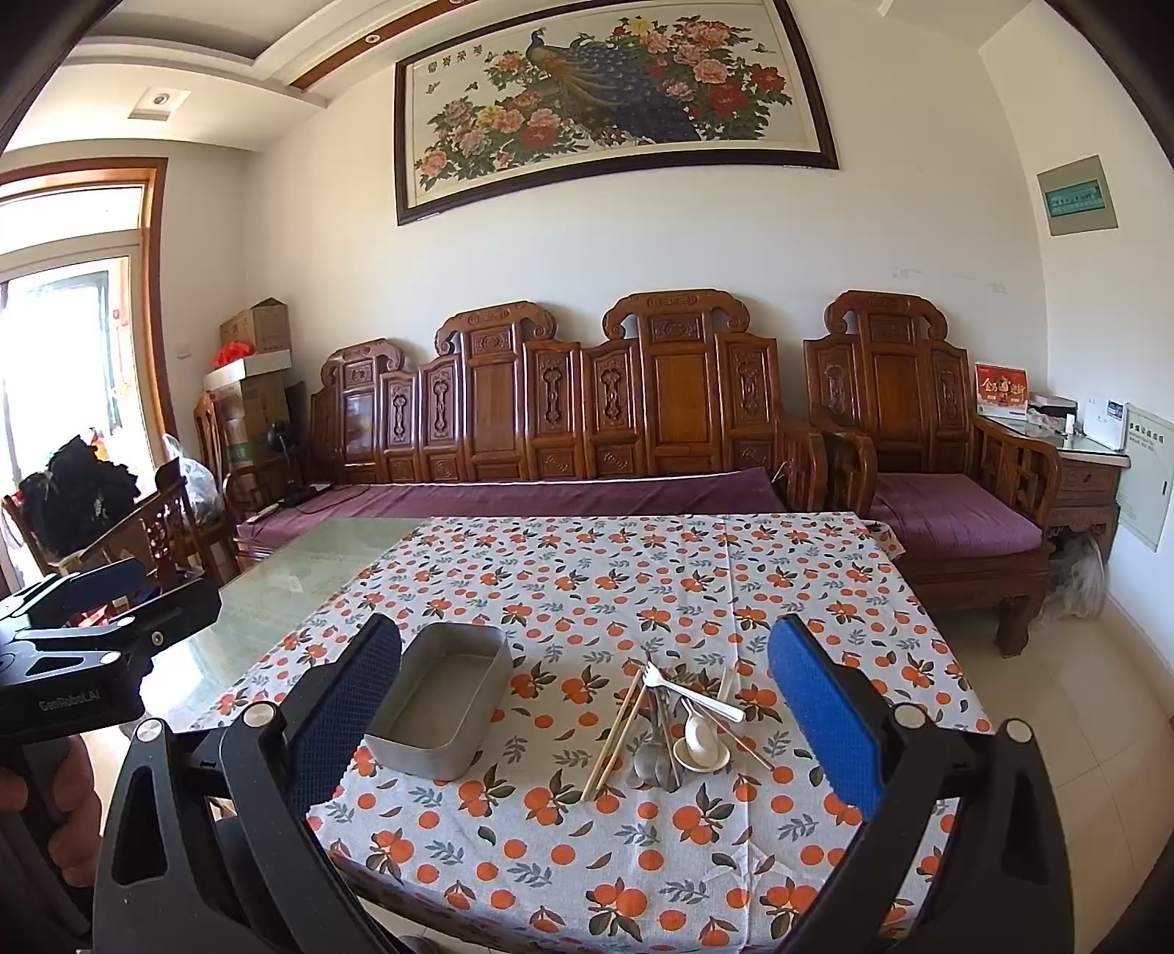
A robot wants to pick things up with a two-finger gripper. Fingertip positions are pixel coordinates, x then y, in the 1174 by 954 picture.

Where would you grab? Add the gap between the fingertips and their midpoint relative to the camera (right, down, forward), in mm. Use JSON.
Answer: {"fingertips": [[455, 724], [507, 711]], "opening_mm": 59, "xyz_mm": [-111, 238, 434]}

